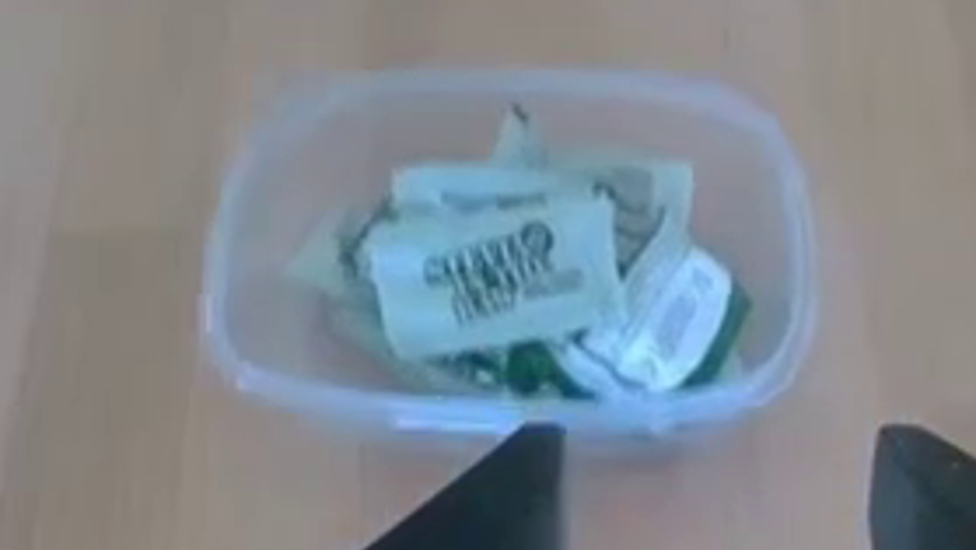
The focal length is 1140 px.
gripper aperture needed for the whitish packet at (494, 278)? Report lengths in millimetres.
Roughly 33 millimetres.
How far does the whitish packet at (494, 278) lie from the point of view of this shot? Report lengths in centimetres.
Roughly 27.9 centimetres.
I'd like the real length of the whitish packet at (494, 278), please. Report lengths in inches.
Roughly 2.3 inches.
